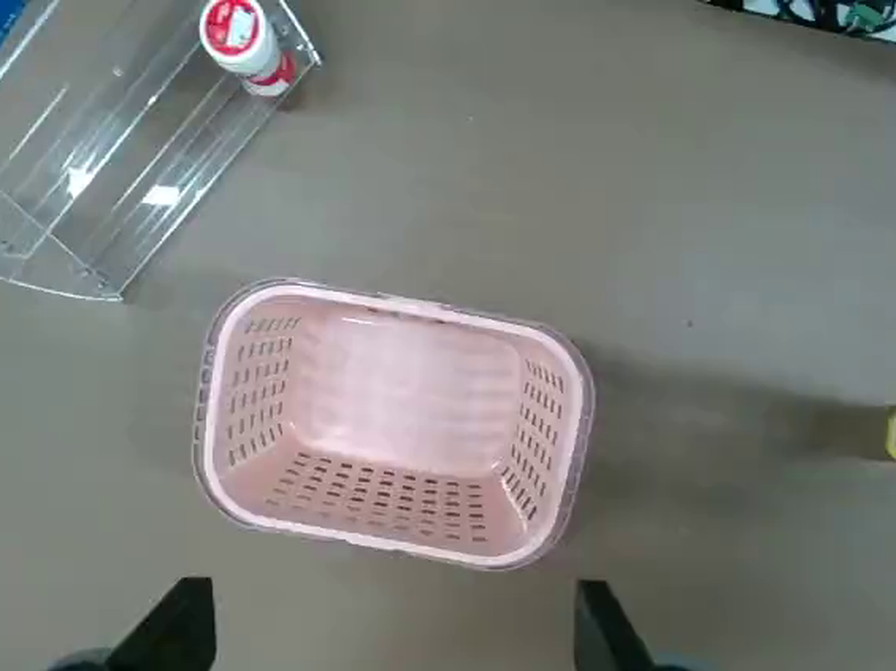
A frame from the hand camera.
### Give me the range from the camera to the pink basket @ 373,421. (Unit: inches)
approx. 25.5 in

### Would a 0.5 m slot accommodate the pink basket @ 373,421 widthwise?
yes

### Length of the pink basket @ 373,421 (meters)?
approx. 0.299 m

